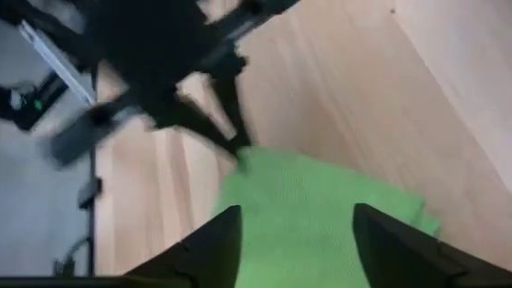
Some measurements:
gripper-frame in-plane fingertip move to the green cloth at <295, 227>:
1cm right and 7cm down.
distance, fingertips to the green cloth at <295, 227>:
12cm.
